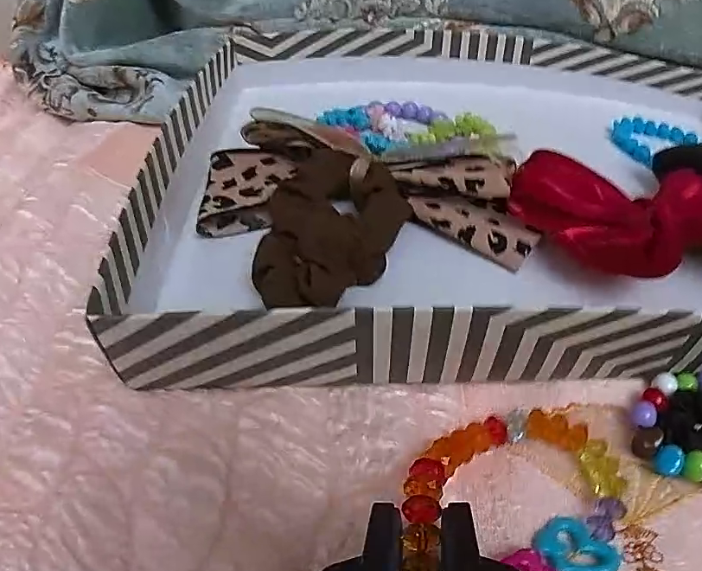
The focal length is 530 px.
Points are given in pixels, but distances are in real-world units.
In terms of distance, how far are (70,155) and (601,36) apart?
363 millimetres

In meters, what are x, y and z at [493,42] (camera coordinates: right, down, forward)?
(0.080, -0.152, 0.295)

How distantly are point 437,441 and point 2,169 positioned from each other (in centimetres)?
31.9

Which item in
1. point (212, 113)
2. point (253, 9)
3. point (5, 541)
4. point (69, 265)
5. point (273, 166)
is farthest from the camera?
point (253, 9)

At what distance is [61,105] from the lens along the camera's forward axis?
32.9 cm

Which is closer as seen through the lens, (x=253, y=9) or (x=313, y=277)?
(x=313, y=277)

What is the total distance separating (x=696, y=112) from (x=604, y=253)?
0.231m

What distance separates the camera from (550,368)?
152 mm

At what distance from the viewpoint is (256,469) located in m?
0.141

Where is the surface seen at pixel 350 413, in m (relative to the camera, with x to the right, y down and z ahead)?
(0.000, 0.037, 0.154)

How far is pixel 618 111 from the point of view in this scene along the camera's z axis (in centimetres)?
29.9

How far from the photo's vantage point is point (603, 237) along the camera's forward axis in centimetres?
17.6

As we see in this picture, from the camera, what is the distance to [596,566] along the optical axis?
114mm

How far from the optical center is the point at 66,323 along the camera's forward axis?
0.596 ft

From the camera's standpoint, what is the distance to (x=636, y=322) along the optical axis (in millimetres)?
134

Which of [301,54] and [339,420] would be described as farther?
[301,54]

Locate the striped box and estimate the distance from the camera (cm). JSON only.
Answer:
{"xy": [372, 356], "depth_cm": 14.8}
